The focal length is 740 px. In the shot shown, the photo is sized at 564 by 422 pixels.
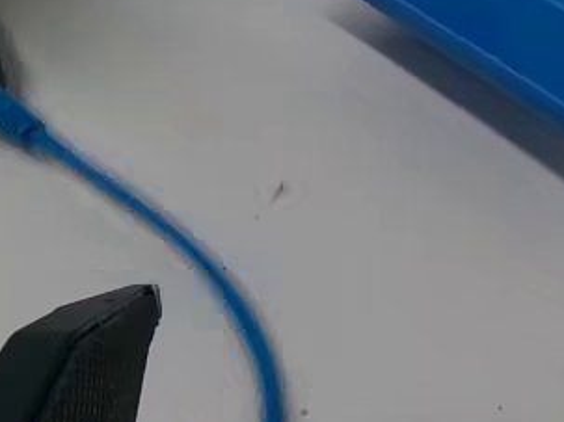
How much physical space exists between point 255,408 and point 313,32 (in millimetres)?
135

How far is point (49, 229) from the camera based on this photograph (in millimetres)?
216

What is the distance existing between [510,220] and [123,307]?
143 mm

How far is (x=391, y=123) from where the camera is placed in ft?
0.753

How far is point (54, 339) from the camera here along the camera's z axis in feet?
0.256

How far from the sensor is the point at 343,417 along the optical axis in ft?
0.573

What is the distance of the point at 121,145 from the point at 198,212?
0.122 ft

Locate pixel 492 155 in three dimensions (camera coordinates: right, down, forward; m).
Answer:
(0.064, -0.017, 0.219)

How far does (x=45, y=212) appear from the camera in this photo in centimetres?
22.0

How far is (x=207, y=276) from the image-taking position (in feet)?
0.664

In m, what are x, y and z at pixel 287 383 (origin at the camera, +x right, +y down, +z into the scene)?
(0.002, 0.043, 0.182)

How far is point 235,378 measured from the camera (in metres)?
0.184

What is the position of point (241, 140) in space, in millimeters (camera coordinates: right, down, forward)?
(-12, -22, 230)

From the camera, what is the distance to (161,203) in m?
0.218

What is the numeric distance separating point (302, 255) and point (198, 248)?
2.9cm

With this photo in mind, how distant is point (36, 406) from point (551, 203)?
172mm

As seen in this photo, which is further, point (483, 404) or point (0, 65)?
point (0, 65)

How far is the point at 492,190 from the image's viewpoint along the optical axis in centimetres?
21.2

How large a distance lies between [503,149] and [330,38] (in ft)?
0.238
